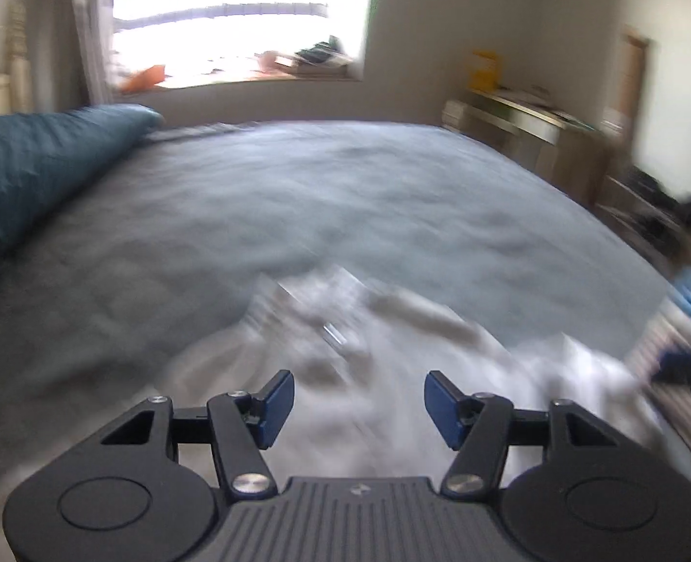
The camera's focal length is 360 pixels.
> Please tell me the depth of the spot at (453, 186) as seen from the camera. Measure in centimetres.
It's about 87.3 cm away.
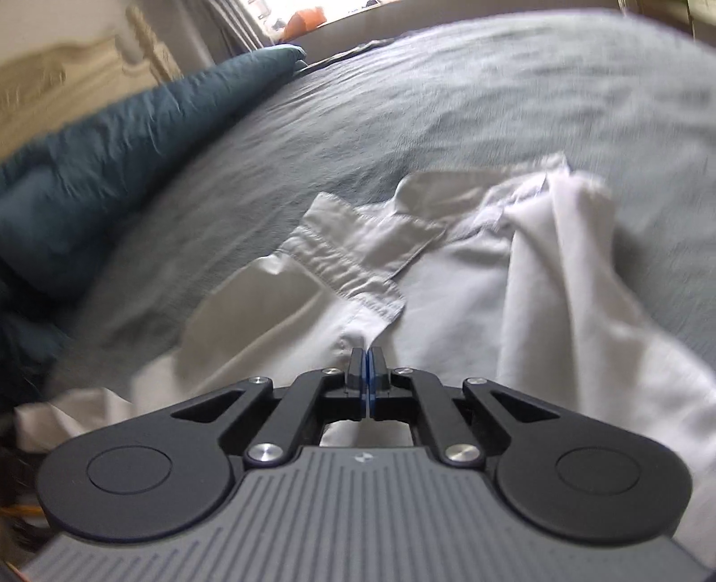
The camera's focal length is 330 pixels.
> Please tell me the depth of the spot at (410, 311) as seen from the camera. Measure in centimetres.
It's about 21.4 cm away.
